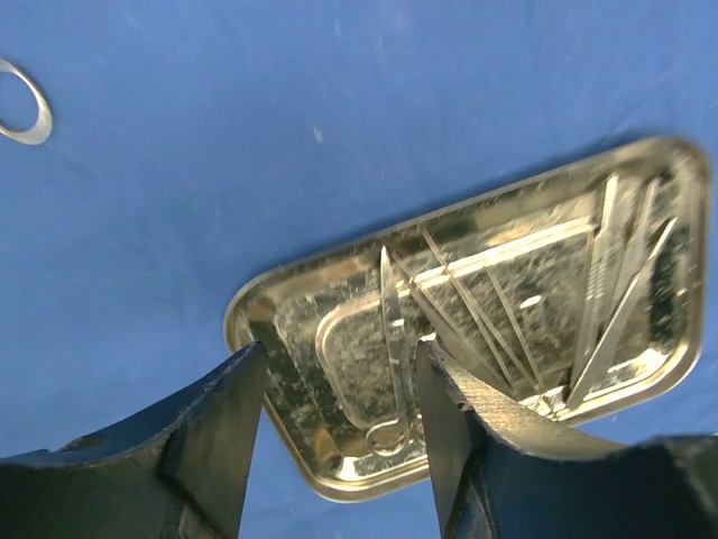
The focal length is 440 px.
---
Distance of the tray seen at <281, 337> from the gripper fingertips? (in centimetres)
roughly 8.2 cm

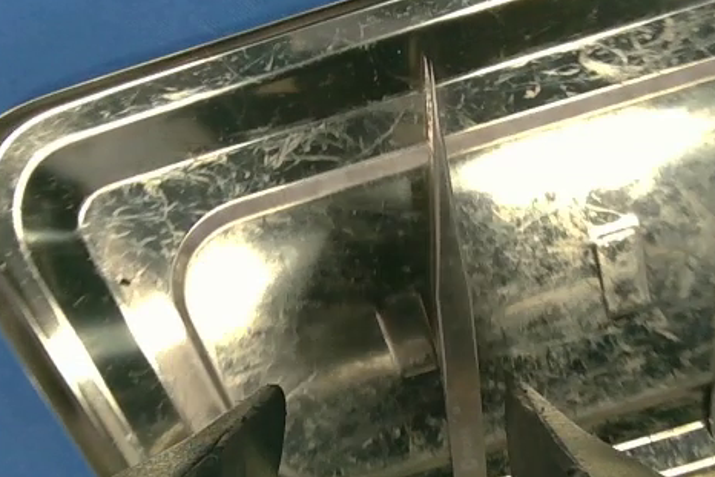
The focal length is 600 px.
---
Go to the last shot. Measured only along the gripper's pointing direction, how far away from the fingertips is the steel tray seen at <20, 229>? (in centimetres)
roughly 2.7 cm

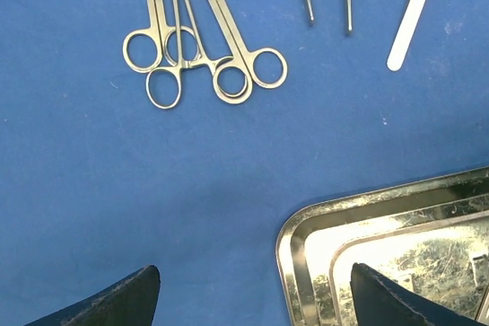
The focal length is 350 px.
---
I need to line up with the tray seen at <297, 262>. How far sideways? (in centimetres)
2.5 cm to the right

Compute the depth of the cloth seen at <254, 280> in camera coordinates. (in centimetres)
roughly 26.5 cm

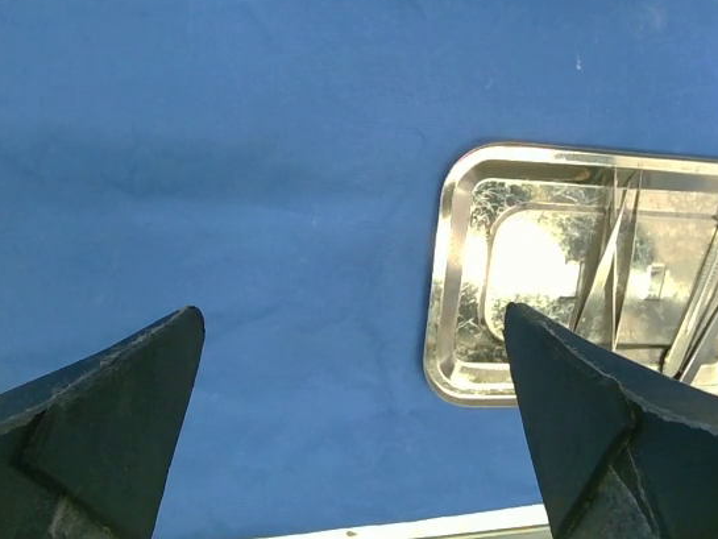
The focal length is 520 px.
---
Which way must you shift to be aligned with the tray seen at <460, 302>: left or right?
right

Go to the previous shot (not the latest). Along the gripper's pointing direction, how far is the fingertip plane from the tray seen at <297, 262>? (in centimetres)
roughly 6.6 cm

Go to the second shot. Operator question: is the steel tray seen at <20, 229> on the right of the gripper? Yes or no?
no

